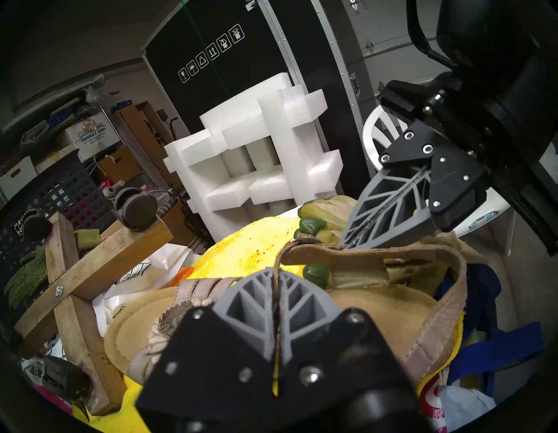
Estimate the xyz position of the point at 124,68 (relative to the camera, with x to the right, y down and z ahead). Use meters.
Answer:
(-1.909, -1.815, 2.183)

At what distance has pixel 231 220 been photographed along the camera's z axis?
1.196 m

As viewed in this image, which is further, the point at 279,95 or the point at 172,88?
the point at 172,88

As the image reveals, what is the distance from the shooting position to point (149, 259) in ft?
1.079

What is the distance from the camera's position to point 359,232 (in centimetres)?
13.3

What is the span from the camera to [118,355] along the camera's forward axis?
0.128m

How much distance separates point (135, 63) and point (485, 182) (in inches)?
139.48

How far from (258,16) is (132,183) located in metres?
1.785

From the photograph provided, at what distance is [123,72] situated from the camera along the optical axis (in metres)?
2.179

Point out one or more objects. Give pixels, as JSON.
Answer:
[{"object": "metal buckle", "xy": [294, 242]}]

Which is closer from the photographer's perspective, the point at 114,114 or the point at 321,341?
the point at 321,341

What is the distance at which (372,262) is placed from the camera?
12.5 centimetres

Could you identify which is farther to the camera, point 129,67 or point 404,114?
point 129,67

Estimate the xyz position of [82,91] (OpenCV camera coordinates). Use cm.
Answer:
(-174.2, -109.8, 147.6)

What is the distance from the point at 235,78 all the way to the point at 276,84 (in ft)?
0.917

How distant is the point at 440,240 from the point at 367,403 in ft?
0.617

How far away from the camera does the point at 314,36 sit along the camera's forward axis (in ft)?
2.532

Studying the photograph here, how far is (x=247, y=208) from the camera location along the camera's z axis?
123.1 cm
